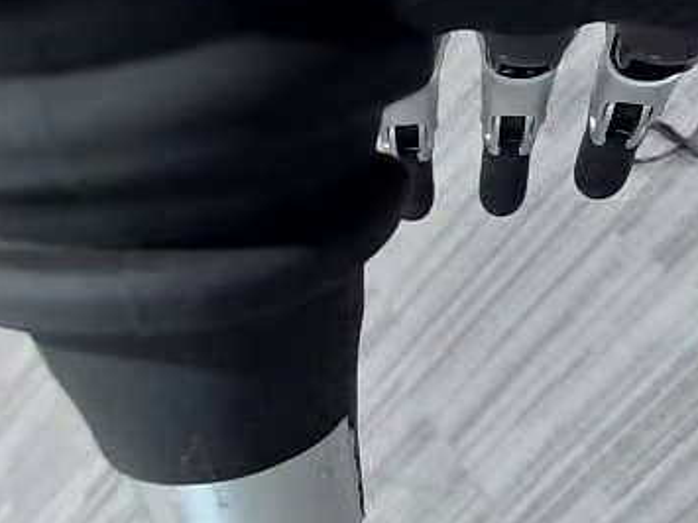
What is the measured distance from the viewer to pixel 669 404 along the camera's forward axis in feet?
1.868

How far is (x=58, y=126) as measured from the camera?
7.4 cm

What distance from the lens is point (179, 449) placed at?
0.325 ft

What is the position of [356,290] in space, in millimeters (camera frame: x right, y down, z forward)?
(1, 5, 100)

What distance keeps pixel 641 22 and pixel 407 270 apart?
31.99 inches

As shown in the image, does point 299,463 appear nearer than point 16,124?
No

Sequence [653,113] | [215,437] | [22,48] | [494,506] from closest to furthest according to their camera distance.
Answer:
[22,48], [215,437], [653,113], [494,506]

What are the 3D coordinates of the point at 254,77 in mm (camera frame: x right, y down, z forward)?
(-10, -19, 67)

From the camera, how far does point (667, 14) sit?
0.075 metres

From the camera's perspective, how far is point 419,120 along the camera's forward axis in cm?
16.1

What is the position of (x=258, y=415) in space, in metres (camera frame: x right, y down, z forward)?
(-0.015, 0.025, 0.097)

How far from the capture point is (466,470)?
670 mm

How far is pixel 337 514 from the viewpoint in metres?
0.113

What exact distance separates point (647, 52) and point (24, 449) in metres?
1.596

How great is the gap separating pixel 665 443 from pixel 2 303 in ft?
2.032

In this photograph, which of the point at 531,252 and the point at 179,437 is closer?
the point at 179,437

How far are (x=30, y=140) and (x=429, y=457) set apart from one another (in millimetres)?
700

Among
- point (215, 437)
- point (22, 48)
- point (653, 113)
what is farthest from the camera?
point (653, 113)

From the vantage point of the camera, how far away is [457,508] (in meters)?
0.655

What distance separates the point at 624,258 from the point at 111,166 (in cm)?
70.1

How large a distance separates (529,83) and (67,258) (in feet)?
0.405

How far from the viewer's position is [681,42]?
4.95 inches

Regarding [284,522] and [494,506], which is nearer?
[284,522]
